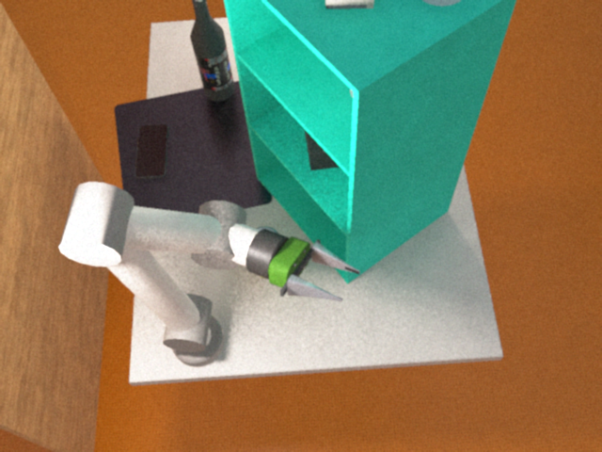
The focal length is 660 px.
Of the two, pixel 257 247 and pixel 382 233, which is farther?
pixel 382 233

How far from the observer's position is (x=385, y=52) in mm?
861

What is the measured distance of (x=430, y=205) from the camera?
1350 mm

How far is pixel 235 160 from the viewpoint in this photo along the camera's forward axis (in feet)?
5.059

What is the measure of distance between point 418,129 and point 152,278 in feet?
1.542

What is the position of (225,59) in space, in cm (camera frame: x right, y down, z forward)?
(-17.4, -38.1, 152.1)

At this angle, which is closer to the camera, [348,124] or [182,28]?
[348,124]

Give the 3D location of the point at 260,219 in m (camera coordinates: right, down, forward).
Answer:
(-0.091, -0.014, 1.469)

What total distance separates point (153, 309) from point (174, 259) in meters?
0.340

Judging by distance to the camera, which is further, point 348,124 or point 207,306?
point 207,306

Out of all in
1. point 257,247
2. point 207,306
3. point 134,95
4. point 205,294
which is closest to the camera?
point 257,247

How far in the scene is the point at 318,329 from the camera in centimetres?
134.7

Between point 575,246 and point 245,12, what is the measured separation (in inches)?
69.07

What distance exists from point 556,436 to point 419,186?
128.0cm

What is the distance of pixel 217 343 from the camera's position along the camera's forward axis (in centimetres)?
130.5

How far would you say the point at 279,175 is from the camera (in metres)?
1.507

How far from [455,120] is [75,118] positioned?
6.752ft

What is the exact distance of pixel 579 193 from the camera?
98.26 inches

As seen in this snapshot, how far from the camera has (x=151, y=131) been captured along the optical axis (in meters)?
1.580

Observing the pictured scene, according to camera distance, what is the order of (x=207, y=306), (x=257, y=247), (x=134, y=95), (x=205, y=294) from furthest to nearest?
(x=134, y=95), (x=205, y=294), (x=207, y=306), (x=257, y=247)

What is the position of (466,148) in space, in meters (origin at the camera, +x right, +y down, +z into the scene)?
(0.307, -0.144, 1.232)

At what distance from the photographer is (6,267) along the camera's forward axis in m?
1.605

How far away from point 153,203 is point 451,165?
666 millimetres
